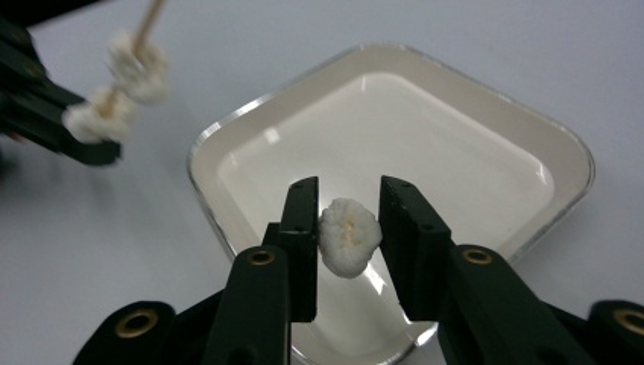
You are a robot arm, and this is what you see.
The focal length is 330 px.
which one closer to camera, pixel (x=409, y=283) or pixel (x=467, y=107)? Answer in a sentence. Pixel (x=409, y=283) is nearer the lens.
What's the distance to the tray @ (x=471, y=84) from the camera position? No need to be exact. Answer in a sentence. It's roughly 7 in from the lens.
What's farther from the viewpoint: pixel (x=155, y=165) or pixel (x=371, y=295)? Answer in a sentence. Pixel (x=155, y=165) is the more distant one.
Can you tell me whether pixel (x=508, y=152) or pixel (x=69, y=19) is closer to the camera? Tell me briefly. Pixel (x=508, y=152), by the look of it.
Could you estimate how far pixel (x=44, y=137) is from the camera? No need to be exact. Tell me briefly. Approximately 6 in.
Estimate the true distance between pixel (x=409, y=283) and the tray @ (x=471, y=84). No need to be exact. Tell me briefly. Somewhere around 5 in.
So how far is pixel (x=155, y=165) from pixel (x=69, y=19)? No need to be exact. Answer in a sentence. It comes to 12 in.
